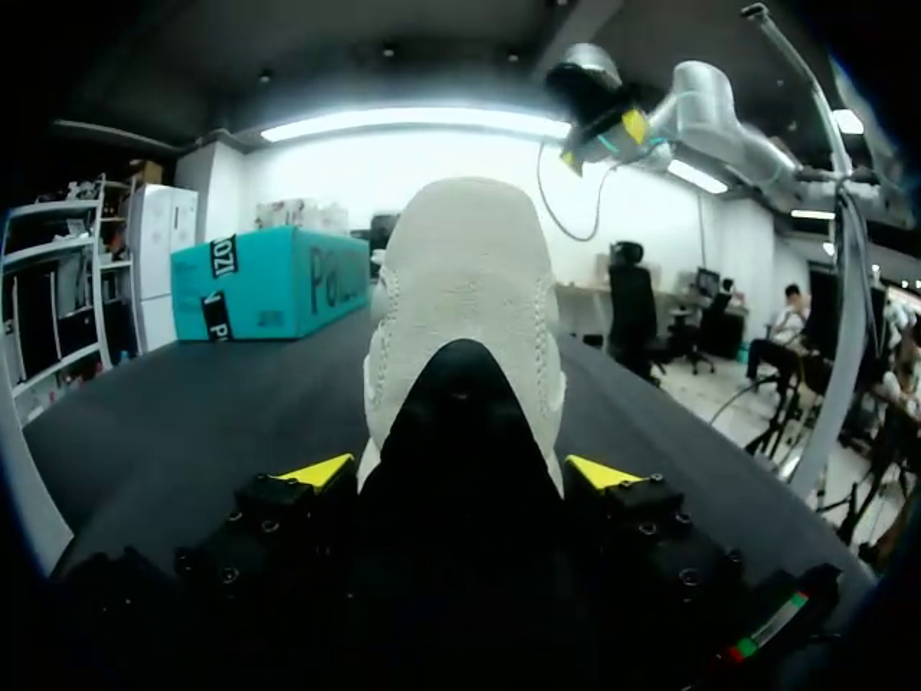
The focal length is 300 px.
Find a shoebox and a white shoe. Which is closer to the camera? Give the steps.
Shoebox: pixel (274, 281), depth ~ 34.8 cm
White shoe: pixel (465, 272), depth ~ 7.2 cm
Depths: 7.2 < 34.8
Closer to the camera: white shoe
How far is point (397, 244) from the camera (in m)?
0.077
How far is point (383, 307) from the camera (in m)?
0.081
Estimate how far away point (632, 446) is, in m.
0.157
